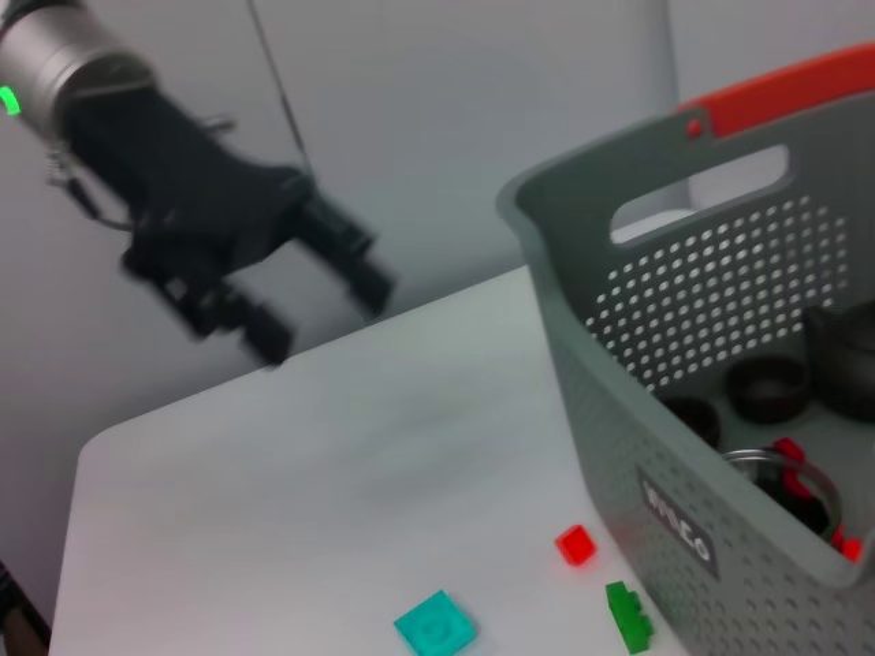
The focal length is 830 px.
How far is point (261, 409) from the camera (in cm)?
68.3
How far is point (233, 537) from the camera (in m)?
0.56
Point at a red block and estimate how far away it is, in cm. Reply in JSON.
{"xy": [576, 544], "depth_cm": 45.3}
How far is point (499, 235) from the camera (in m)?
0.78
